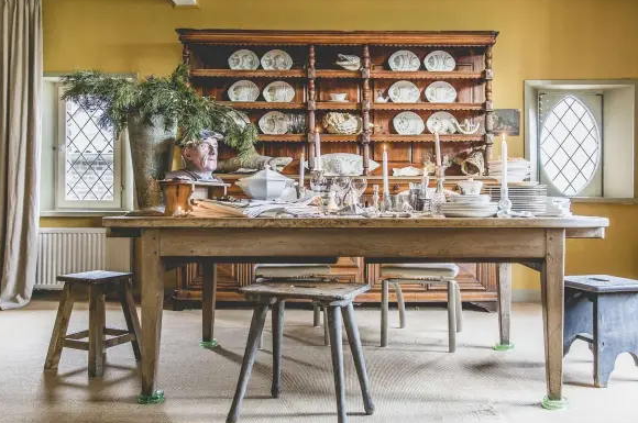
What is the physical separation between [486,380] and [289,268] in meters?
1.25

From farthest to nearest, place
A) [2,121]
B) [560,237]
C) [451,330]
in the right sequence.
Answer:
[2,121]
[451,330]
[560,237]

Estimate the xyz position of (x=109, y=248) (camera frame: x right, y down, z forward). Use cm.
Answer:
(-188, 34, 472)

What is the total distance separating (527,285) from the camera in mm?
4796

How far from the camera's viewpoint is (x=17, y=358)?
2.93 metres

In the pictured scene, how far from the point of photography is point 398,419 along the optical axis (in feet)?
6.80

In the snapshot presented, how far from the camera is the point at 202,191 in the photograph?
355 centimetres

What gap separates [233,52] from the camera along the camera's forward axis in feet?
15.6

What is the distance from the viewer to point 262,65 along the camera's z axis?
4.72 meters

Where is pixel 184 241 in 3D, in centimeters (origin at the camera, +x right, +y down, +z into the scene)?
(-55, 12, 213)

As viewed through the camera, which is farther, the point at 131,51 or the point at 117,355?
the point at 131,51

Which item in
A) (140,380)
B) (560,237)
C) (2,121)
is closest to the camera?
(560,237)

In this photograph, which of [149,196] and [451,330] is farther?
[451,330]

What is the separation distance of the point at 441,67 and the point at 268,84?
61.8 inches

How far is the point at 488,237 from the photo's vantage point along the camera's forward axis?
6.85 feet

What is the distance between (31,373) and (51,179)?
271cm

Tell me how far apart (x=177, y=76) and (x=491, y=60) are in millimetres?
2899

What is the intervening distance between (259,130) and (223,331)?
1895 millimetres

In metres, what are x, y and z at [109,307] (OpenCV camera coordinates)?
(-1.78, 0.81, 4.46)

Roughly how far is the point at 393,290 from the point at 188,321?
161 centimetres

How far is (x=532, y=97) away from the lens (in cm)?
480

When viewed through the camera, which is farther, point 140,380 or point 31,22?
point 31,22

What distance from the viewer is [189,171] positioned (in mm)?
2384
